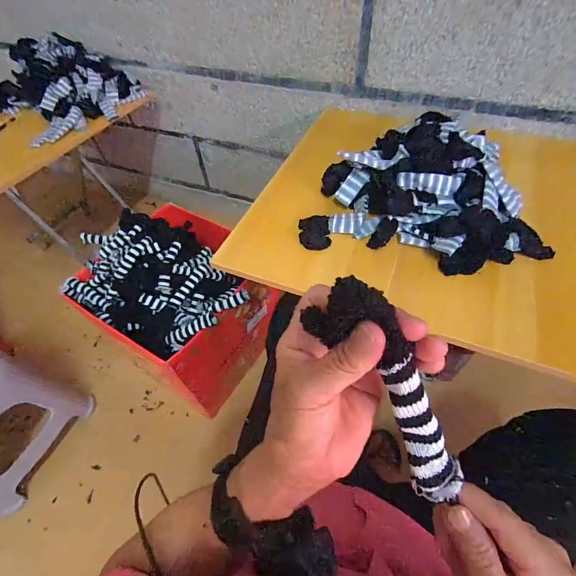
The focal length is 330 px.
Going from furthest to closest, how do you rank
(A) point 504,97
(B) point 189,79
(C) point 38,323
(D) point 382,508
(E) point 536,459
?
1. (C) point 38,323
2. (B) point 189,79
3. (A) point 504,97
4. (E) point 536,459
5. (D) point 382,508

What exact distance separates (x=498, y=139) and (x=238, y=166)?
2.742 feet

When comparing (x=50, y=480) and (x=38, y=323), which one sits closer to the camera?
(x=50, y=480)

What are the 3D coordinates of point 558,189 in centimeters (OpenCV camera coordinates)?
(54.6, -19.8, 66.7)

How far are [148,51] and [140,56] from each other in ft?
0.158

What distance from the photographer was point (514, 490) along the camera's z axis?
1.765 feet

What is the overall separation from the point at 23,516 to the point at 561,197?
1.436 metres

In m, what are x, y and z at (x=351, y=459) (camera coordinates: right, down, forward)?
(0.040, 0.108, 0.207)

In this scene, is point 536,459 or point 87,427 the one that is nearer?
point 536,459

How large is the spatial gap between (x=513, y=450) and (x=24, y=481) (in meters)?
1.092

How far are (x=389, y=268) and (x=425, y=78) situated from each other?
56.3 centimetres

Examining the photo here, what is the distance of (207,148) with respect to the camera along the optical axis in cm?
124.8

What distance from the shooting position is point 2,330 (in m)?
1.260

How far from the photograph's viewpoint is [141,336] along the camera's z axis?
77.0 cm

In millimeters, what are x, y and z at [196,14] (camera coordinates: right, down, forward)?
(-255, -760, 915)

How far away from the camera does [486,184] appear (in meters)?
0.564

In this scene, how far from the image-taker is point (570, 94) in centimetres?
73.4

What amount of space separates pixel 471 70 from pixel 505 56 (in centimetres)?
6.6

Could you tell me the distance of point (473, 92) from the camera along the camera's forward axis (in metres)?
0.781

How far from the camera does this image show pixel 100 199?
56.94 inches

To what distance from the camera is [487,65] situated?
0.736m

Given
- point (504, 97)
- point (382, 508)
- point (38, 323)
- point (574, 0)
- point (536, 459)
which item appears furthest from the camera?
point (38, 323)

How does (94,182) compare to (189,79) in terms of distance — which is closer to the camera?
(189,79)
